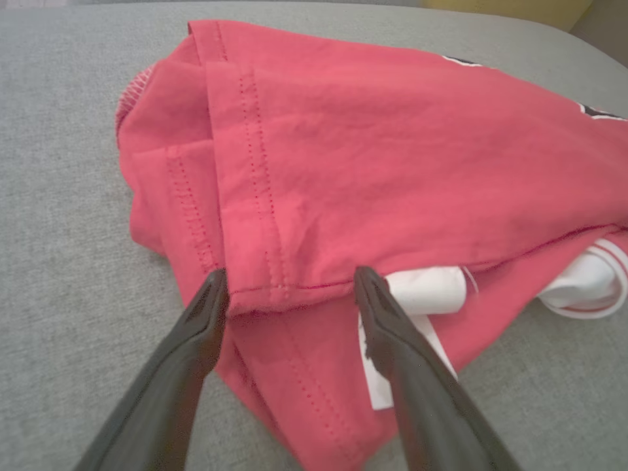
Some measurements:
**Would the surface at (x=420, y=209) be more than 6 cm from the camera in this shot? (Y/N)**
Y

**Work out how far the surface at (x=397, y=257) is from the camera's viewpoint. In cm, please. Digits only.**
10.7

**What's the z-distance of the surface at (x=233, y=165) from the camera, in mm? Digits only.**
107

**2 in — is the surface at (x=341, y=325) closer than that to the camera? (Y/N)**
N

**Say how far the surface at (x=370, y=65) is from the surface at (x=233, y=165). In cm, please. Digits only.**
12.3

